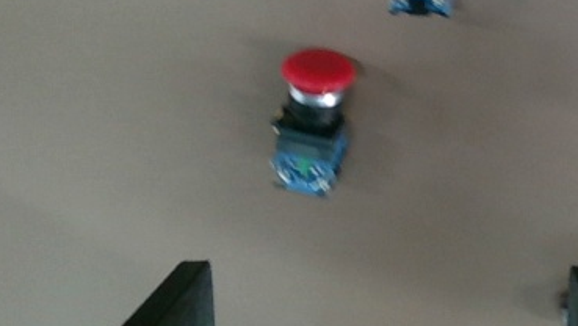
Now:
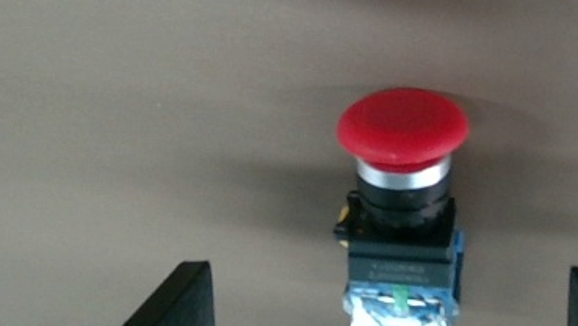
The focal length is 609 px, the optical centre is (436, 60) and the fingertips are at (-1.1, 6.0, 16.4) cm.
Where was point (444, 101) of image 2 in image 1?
[344, 61]
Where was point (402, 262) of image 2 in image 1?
[306, 144]
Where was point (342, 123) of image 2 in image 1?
[283, 64]
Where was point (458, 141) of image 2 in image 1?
[348, 85]
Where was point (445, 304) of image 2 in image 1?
[327, 173]
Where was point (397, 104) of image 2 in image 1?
[316, 58]
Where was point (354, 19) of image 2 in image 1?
[299, 5]
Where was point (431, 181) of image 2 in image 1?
[330, 104]
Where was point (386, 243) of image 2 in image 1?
[299, 132]
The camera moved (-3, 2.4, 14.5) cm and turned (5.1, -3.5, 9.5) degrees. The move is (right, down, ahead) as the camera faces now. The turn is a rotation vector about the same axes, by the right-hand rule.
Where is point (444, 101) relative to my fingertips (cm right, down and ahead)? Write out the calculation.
Same point in image 1: (344, 61)
Lens distortion: small
With the camera's turn undone = (344, 61) rotated by (-5.1, 3.5, -9.5) degrees = (387, 127)
Parallax in x = 387 − 444 = -57 px
Pixels from centre = 387 − 436 = -49 px
Depth = (focal length × move right − pixels from centre × move ahead) / parallax = (609 × (-3) − (-49) × 14.5) / (-57) = (-1827 − (-710.5)) / (-57) = -1116.5 / (-57) = 19.6 cm
Right of the camera = (x − centre x) × depth / focal length = (444 − 436) × 19.6 / 609 = 0.3 cm
Down from the camera = (y − centre y) × depth / focal length = (101 − 60) × 19.6 / 609 = 1.3 cm
Offset = (right, down, depth) − fingertips = (0.3, 1.3, 19.6) − (-1.1, 6.0, 16.4) = (1.4, -4.7, 3.2) cm
Would the fingertips close on that exact spot? no
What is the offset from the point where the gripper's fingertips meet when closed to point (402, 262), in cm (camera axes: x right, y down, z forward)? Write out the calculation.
Same point in image 1: (306, 144)
Lens distortion: small
With the camera's turn undone = (306, 144) rotated by (-5.1, 3.5, -9.5) degrees = (363, 216)
Parallax in y = 216 − 262 = -46 px
Pixels from centre = 216 − 60 = 156 px
Depth = (focal length × move down − pixels from centre × move ahead) / parallax = (609 × 2.4 − 156 × 14.5) / (-46) = (1461.6 − 2262) / (-46) = -800.4 / (-46) = 17.4 cm
Right of the camera = (x − centre x) × depth / focal length = (402 − 436) × 17.4 / 609 = -1.0 cm
Down from the camera = (y − centre y) × depth / focal length = (262 − 60) × 17.4 / 609 = 5.8 cm
Offset = (right, down, depth) − fingertips = (-1.0, 5.8, 17.4) − (-1.1, 6.0, 16.4) = (0.1, -0.2, 1.0) cm
Would the fingertips close on that exact spot? maybe
